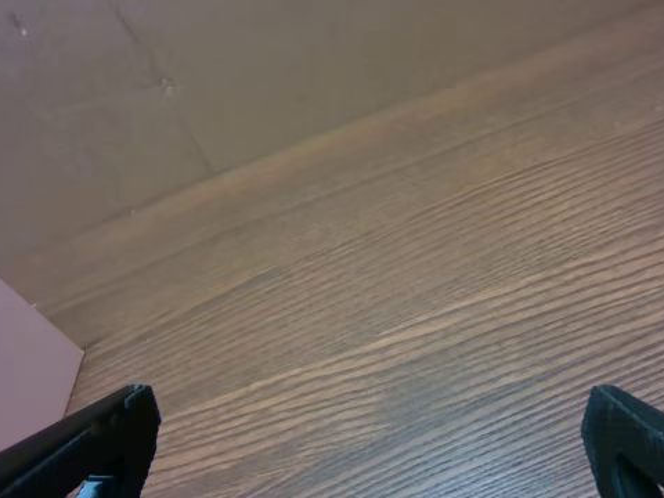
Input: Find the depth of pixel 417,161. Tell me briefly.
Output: Measured from the camera, pixel 417,161 is 47.3 centimetres away.
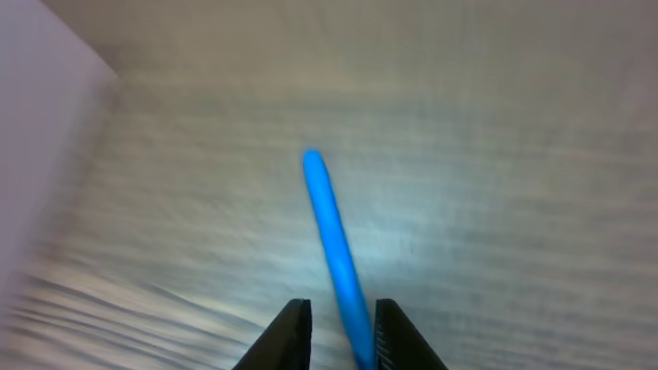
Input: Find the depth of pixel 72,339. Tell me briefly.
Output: Measured from the camera, pixel 72,339 is 16.7 centimetres away.
